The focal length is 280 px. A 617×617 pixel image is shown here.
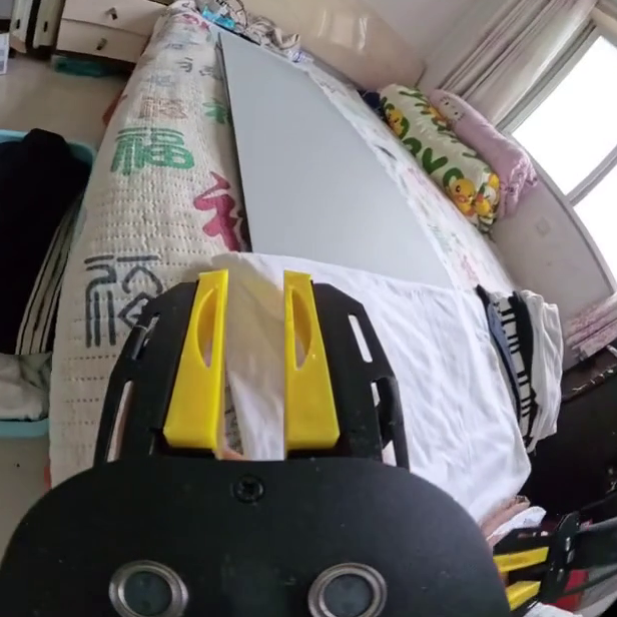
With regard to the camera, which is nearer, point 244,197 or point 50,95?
point 244,197

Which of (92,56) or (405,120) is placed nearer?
(92,56)

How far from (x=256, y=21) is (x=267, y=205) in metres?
2.312

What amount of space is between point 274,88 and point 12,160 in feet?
2.831

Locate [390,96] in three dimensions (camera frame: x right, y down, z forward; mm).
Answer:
(867, -1926, 2139)

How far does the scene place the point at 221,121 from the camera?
484 mm

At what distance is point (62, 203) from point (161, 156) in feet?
1.121

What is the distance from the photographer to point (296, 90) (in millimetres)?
968

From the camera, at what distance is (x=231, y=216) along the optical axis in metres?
0.349

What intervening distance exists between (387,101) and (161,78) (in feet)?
7.984

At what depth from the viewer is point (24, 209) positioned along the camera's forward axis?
352 millimetres

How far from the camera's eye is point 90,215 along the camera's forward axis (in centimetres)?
25.8

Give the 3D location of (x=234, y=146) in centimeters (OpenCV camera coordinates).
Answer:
(-12.9, -30.0, 45.4)

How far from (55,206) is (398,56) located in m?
3.744

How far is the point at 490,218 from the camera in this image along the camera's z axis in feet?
6.883

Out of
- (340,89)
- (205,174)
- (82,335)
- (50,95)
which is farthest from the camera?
(340,89)

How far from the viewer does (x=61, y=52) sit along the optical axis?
88.1 centimetres

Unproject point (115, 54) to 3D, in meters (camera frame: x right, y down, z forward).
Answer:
(-1.296, -1.788, 1.120)

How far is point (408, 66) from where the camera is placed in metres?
2.544

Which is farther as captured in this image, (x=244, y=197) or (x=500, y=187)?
(x=500, y=187)

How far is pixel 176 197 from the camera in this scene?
31.1cm

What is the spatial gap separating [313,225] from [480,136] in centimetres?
239.1

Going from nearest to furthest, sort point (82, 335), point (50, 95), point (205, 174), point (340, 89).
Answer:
1. point (82, 335)
2. point (205, 174)
3. point (50, 95)
4. point (340, 89)
